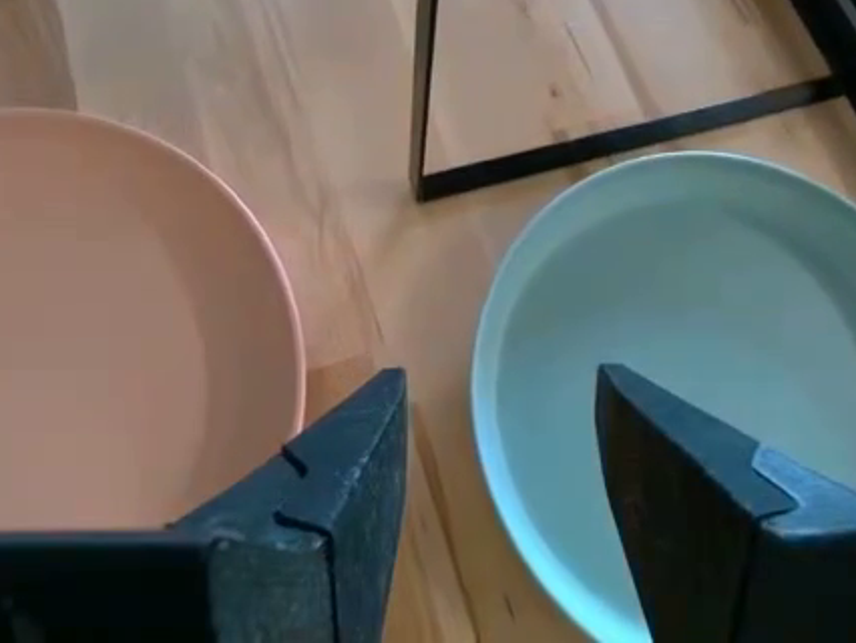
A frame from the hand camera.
Question: Tell me: right or left, which direction moves the gripper toward the pink plate at (9, 322)?
Answer: left

Question: Is the Euclidean distance from the gripper fingertips to the pale green plate at (732, 382) greater than 30 centimetres? Yes or no?
Answer: No.

Question: Find the pale green plate at (732, 382) in the image. Is the black shelf post at (429, 41) to the right or left of it?
Answer: left

Question: To head to the black shelf post at (429, 41), should the pink plate at (9, 322) move down or up in the image?
Answer: up

